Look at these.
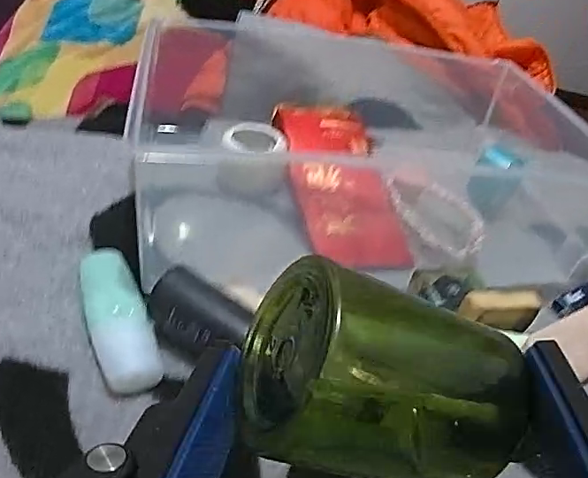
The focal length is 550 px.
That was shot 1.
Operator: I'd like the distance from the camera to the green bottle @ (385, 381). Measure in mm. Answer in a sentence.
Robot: The camera sees the green bottle @ (385, 381) at a depth of 99 millimetres.
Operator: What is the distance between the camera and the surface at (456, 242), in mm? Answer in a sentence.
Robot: The estimated depth of the surface at (456, 242) from the camera is 248 millimetres.
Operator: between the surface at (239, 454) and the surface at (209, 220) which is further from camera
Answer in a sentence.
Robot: For the surface at (239, 454) versus the surface at (209, 220), the deeper object is the surface at (209, 220).
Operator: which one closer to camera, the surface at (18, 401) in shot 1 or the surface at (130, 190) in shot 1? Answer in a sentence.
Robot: From the camera's viewpoint, the closer of the surface at (18, 401) in shot 1 and the surface at (130, 190) in shot 1 is the surface at (18, 401) in shot 1.
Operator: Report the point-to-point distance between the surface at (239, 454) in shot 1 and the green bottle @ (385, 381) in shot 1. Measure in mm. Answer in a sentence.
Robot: The 3D distance between the surface at (239, 454) in shot 1 and the green bottle @ (385, 381) in shot 1 comes to 98 millimetres.
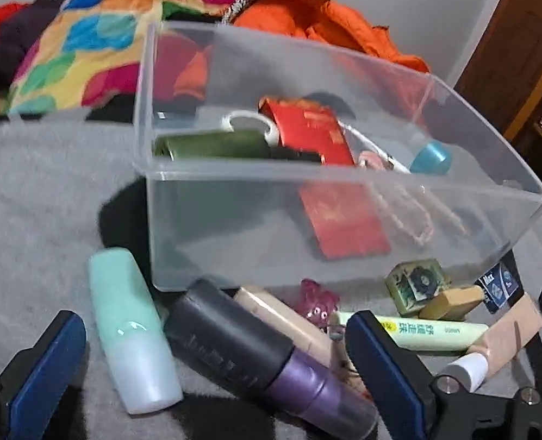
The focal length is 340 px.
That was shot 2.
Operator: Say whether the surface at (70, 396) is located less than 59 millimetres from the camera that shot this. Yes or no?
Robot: No.
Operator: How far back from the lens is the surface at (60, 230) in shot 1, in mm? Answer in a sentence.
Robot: By my estimate, the surface at (60, 230) in shot 1 is 249 millimetres from the camera.
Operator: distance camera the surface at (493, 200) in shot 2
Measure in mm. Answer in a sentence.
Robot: Along the camera's viewing axis, the surface at (493, 200) in shot 2 is 149 millimetres out.
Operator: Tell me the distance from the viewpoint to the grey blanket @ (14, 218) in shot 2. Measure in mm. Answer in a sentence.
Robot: Measured from the camera, the grey blanket @ (14, 218) in shot 2 is 134 millimetres away.
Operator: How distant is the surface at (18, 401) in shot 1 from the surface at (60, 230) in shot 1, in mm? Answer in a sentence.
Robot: The distance separating the surface at (60, 230) in shot 1 and the surface at (18, 401) in shot 1 is roughly 98 millimetres.
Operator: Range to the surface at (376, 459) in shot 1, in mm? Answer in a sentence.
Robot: Seen from the camera, the surface at (376, 459) in shot 1 lies at a depth of 102 millimetres.
